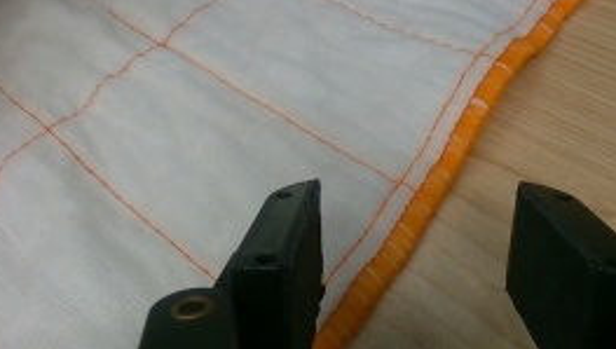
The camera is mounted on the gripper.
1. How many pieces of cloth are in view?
One piece
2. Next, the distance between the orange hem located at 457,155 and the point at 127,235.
It's about 86 mm.
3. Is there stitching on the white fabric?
Yes, thin orange lines of stitching cross the white fabric.
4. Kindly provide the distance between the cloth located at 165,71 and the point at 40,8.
Best guess: 57 mm.
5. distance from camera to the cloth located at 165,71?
Depth: 161 mm.
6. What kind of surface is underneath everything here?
A light wood-grain surface
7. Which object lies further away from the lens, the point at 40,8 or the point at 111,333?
The point at 40,8 is further.
